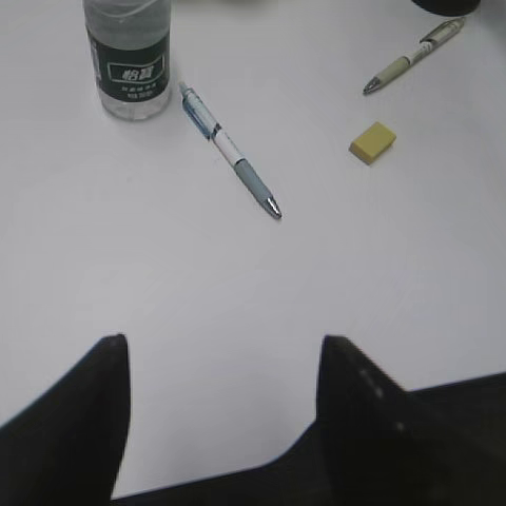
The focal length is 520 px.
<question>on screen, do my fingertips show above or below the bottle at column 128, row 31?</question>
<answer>below</answer>
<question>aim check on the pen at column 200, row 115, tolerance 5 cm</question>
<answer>yes</answer>
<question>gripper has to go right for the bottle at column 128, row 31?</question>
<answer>no</answer>
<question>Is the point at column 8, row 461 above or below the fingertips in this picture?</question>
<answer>below</answer>
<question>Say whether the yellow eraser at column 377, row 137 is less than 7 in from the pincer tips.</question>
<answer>no</answer>
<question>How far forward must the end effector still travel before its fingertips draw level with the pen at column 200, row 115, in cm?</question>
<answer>around 32.9 cm</answer>
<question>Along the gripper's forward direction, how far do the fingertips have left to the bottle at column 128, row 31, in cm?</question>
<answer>around 26.1 cm</answer>
